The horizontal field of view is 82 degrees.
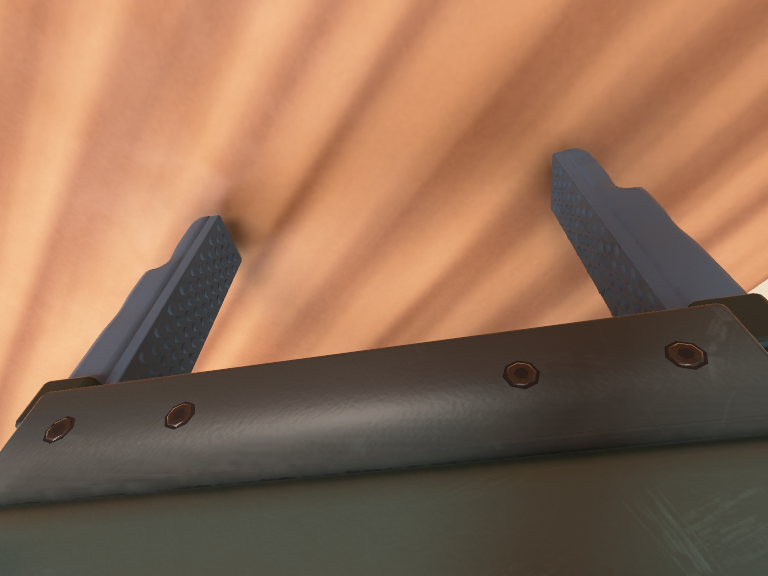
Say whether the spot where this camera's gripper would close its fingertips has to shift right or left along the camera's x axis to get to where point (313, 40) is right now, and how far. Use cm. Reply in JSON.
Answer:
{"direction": "left", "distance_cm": 2.0}

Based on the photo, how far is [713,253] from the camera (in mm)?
160

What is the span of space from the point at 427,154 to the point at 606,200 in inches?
2.34

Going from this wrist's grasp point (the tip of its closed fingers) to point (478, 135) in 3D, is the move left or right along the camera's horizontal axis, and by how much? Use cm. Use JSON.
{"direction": "right", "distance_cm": 3.1}

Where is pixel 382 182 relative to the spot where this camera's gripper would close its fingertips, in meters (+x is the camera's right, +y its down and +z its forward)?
(0.000, -0.010, 0.001)

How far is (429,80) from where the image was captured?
133 millimetres

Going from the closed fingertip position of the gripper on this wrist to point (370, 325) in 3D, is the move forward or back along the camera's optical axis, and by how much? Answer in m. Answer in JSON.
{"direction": "forward", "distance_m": 0.036}

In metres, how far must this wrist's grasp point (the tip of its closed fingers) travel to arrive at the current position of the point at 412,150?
0.022

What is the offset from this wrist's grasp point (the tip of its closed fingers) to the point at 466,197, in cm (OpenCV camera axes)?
(2.9, -0.5, 0.3)

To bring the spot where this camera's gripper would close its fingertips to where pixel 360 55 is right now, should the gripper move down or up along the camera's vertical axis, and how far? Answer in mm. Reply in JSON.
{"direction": "up", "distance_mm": 43}

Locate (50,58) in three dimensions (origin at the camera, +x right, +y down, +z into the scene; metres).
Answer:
(-0.103, -0.071, 0.135)

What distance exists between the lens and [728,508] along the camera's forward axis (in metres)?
0.042

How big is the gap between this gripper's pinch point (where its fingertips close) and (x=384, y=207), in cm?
0.7

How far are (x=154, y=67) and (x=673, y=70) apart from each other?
0.511ft

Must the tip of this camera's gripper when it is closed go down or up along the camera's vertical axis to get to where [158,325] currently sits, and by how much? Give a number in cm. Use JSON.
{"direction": "down", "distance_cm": 3.6}

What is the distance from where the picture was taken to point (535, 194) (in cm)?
15.1

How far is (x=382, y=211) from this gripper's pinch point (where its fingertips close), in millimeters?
7

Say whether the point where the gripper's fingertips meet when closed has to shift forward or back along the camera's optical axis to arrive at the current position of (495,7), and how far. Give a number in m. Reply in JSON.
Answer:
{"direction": "back", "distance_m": 0.028}

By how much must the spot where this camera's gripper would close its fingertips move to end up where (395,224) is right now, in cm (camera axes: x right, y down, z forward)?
(0.4, 0.3, 1.0)

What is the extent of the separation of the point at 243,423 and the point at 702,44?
15.5cm
